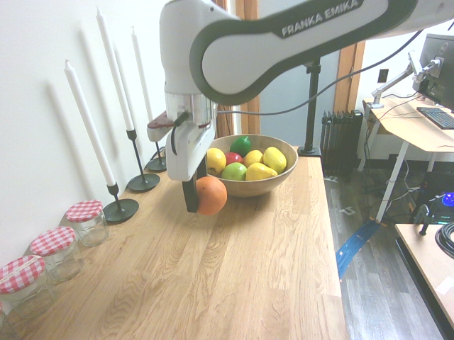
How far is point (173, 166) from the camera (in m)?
0.42
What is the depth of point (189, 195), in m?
0.52
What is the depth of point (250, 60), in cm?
31.0
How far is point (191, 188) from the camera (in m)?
0.50
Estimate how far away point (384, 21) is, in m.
0.29
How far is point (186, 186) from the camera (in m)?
0.50
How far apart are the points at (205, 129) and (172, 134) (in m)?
0.13
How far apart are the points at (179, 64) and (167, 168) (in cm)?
15.5
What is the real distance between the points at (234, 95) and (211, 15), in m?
0.14
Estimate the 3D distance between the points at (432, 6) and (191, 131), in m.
0.33
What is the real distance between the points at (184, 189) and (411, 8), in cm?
40.1
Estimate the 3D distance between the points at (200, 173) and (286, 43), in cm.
32.6
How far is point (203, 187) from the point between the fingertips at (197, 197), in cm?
3.0
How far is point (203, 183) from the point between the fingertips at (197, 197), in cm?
3.4
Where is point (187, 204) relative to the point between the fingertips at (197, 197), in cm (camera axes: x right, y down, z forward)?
-1.5, 1.0, -3.4
